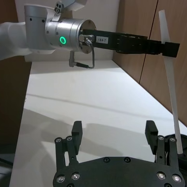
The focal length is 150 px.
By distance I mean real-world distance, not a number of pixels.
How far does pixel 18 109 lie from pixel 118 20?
2.852 feet

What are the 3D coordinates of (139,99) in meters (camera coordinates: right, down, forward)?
(0.189, 0.024, 0.609)

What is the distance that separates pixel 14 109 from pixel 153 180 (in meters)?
1.127

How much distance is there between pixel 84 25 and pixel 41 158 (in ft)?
1.004

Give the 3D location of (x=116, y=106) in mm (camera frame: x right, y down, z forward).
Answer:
(84, 47, 561)

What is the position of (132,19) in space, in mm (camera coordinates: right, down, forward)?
(192, -365, 742)

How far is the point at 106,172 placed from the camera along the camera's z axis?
0.110 metres

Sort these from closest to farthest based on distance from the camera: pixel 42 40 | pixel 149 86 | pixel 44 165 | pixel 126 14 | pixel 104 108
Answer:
pixel 42 40
pixel 44 165
pixel 104 108
pixel 149 86
pixel 126 14

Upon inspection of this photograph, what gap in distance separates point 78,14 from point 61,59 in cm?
27.1

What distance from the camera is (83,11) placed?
837mm

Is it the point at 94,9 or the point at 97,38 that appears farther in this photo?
the point at 94,9

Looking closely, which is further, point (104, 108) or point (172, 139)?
point (104, 108)

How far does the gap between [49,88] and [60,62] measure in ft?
0.975

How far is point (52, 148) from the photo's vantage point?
390 mm

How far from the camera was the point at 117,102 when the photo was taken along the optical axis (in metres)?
0.579

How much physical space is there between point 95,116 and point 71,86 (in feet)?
0.717

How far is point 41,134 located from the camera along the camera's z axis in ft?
1.411

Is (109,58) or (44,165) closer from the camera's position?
(44,165)

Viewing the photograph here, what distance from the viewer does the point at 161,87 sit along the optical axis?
1.917ft

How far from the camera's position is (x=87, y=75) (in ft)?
2.536

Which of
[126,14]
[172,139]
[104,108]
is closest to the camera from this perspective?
[172,139]

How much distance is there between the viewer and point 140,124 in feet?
1.583

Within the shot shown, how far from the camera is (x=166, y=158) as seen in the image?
0.127m
